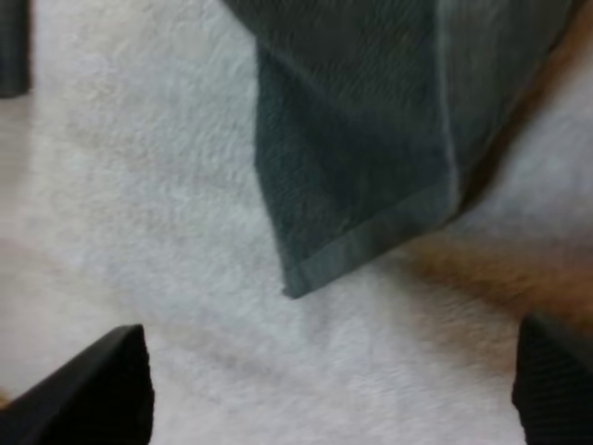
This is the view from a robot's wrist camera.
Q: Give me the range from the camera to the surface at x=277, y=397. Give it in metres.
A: about 0.246 m
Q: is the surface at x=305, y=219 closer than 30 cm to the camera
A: yes
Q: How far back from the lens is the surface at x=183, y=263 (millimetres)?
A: about 285 mm
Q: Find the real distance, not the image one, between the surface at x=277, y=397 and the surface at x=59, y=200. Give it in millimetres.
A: about 196 mm
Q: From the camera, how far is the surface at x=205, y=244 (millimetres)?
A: about 275 mm
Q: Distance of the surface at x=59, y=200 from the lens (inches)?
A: about 13.8 in
